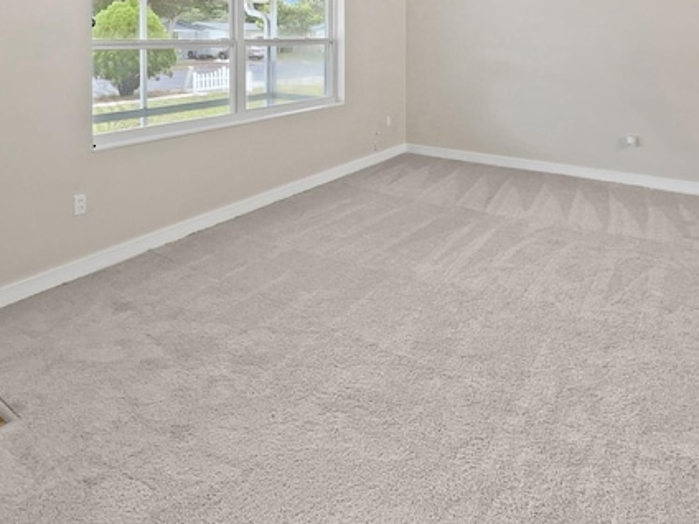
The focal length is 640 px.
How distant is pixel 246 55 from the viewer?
472 cm

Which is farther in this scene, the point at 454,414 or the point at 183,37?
the point at 183,37

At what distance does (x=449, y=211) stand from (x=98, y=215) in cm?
257

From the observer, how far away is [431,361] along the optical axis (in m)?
2.70

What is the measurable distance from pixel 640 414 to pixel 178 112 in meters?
3.44

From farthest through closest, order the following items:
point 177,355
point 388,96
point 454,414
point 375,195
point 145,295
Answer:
point 388,96 → point 375,195 → point 145,295 → point 177,355 → point 454,414

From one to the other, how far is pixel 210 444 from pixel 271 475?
0.27 m

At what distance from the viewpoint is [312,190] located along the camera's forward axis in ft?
18.2

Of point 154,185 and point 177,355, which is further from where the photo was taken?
point 154,185

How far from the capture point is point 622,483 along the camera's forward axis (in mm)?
1969

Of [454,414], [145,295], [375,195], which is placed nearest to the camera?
[454,414]

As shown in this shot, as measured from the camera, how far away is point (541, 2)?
5.94m

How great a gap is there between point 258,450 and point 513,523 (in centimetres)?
81

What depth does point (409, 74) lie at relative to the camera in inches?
273

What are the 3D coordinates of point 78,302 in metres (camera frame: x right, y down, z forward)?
(-1.41, 0.21, 3.29)

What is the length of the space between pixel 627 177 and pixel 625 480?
450 centimetres

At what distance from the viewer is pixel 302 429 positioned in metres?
2.24

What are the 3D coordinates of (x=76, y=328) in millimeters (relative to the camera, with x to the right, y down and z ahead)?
(-1283, 310, 2991)

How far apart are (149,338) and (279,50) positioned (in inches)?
128

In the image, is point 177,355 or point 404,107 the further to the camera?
point 404,107

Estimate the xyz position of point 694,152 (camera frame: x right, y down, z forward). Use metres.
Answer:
(2.95, -0.95, 5.45)

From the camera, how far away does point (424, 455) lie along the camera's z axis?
6.89ft

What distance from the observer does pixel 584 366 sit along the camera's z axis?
104 inches
